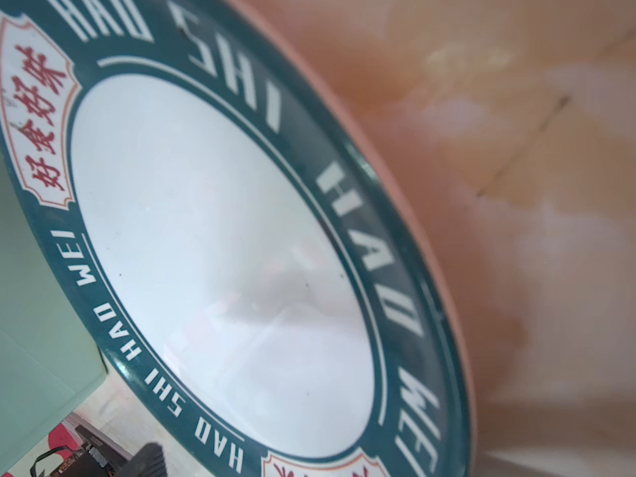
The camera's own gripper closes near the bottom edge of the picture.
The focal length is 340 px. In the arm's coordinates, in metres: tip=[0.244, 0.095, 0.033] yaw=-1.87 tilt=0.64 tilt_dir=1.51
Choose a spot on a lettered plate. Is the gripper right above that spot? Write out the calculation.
Lettered plate: pixel (208, 194)
Going straight down, the gripper lands at: (317, 412)
Offset right in the image: about -0.036 m
Offset up in the image: about 0.059 m
Image right, in the arm's axes = (cos(yaw), sin(yaw)) = (cos(-1.87), sin(-1.87)) = (-0.295, -0.956)
Image up, in the arm's axes = (-sin(yaw), cos(yaw)) = (0.956, -0.295)
Move = offset right * image right + offset up * image up = -0.036 * (-0.295, -0.956) + 0.059 * (0.956, -0.295) = (0.067, 0.017) m
Goal = tip + move = (0.244, 0.095) + (0.067, 0.017) = (0.311, 0.112) m
Distance to move = sqrt(0.067^2 + 0.017^2) = 0.069 m
Lined up (within 0.02 m)? 0.069 >= 0.02, so no
